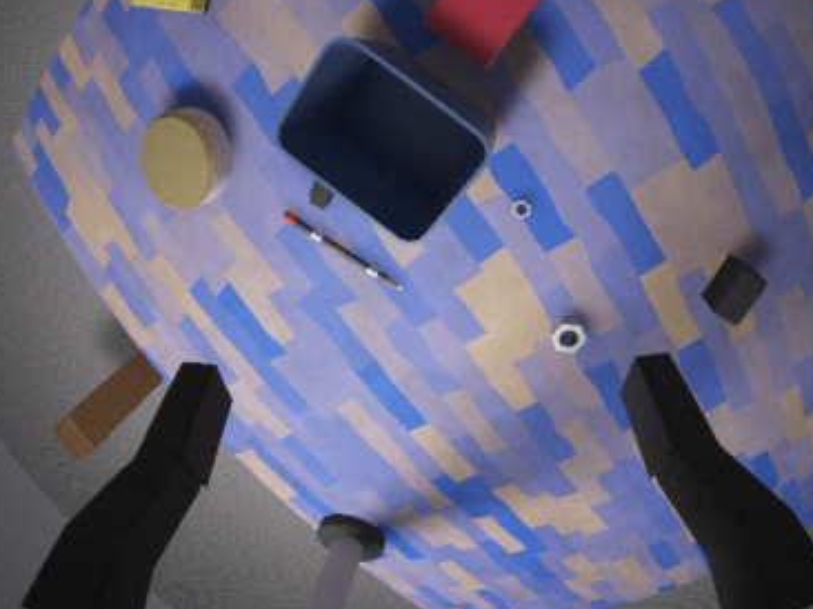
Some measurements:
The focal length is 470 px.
The left-right offset of the nut @ [567, 343] with respect to the end effector is 11.8 centimeters right.
For the fingers to line up with the pencil, the hand should shift 6.8 centimeters left.
The distance separating the block @ [734, 290] from the fingertips is 30.6 centimeters.
